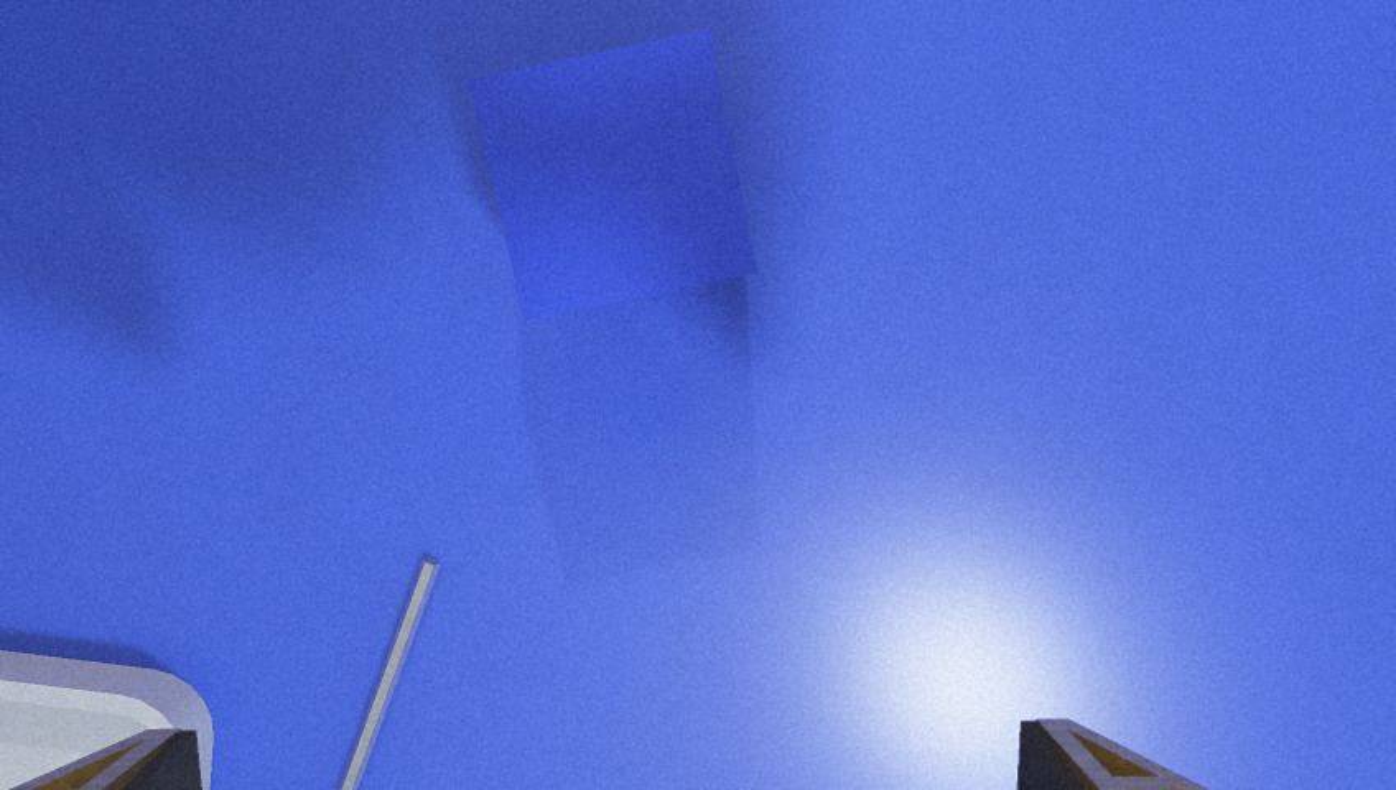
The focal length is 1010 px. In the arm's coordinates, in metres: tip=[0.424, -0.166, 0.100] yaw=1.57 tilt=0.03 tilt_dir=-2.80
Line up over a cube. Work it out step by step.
Cube: pixel (614, 175)
Spot straight below the gripper: (647, 557)
Offset right in the picture: about -0.002 m
Offset up in the picture: about 0.077 m
Picture right, in the arm's axes = (cos(yaw), sin(yaw)) = (cos(1.57), sin(1.57)) = (0.001, 1.000)
Picture up, in the arm's axes = (-sin(yaw), cos(yaw)) = (-1.000, 0.001)
Move = offset right * picture right + offset up * picture up = -0.002 * (0.001, 1.000) + 0.077 * (-1.000, 0.001) = (-0.077, -0.002) m
New position = tip + move = (0.424, -0.166) + (-0.077, -0.002) = (0.347, -0.168) m
Length of the move = sqrt((-0.077)^2 + (-0.002)^2) = 0.077 m
Lined up already (within 0.02 m)? 0.077 >= 0.02, so no
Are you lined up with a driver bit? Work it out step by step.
Driver bit: pixel (390, 673)
Spot straight below the gripper: (647, 557)
Offset right in the picture: about -0.055 m
Offset up in the picture: about -0.024 m
Picture right, in the arm's axes = (cos(yaw), sin(yaw)) = (cos(1.57), sin(1.57)) = (0.001, 1.000)
Picture up, in the arm's axes = (-sin(yaw), cos(yaw)) = (-1.000, 0.001)
Move = offset right * picture right + offset up * picture up = -0.055 * (0.001, 1.000) + (-0.024) * (-1.000, 0.001) = (0.024, -0.055) m
New position = tip + move = (0.424, -0.166) + (0.024, -0.055) = (0.448, -0.221) m
Length of the move = sqrt(0.024^2 + (-0.055)^2) = 0.060 m
Lined up (within 0.02 m)? 0.060 >= 0.02, so no
